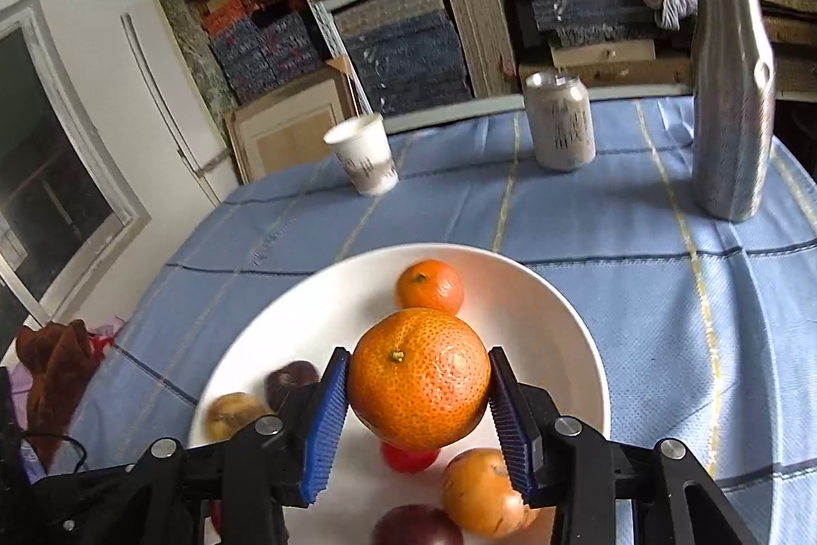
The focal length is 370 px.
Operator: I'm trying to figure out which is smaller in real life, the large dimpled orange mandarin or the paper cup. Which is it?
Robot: large dimpled orange mandarin
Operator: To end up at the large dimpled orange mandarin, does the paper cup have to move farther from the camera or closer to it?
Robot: closer
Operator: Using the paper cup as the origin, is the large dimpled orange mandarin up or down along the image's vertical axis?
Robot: down
